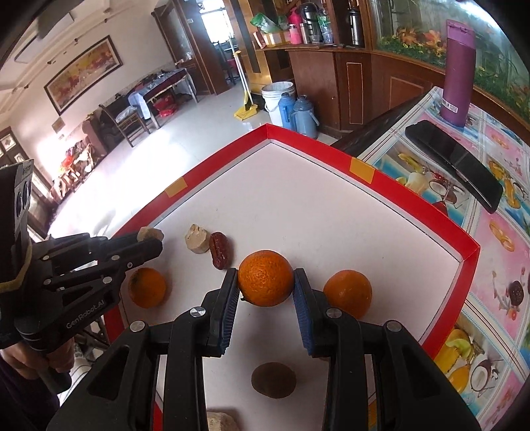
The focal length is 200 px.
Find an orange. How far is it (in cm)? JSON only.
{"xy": [265, 277], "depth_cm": 10.3}
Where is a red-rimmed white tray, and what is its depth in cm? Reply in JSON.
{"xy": [277, 189], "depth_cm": 19.7}
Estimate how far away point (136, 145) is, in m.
2.610
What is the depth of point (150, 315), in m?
0.146
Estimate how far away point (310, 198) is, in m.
0.180
